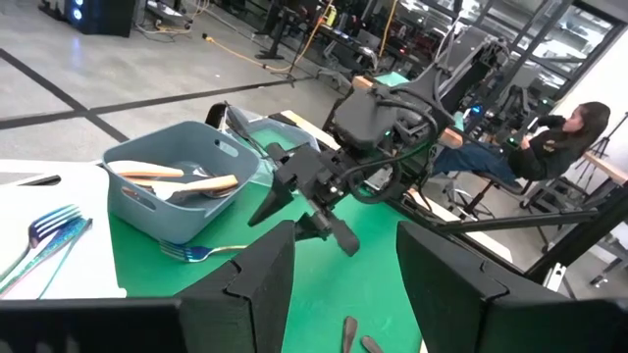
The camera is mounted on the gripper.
1. I need the actual distance from the spot at pixel (554, 224) to the spot at pixel (302, 109), not the on-screen one. (in meters) Use a full sentence.
Measured point to point, the spot at pixel (554, 224) and the spot at pixel (302, 109) are 3.13 m apart.
2. Find the depth of the spot at pixel (502, 204). (in meters) Use a full sentence.
By my estimate, the spot at pixel (502, 204) is 3.61 m from the camera.
3. checking depth order, the spot at pixel (254, 22) or the spot at pixel (603, 27) nearer the camera? Use a full sentence.
Comparing the spot at pixel (254, 22) with the spot at pixel (603, 27), the nearer to the camera is the spot at pixel (603, 27).
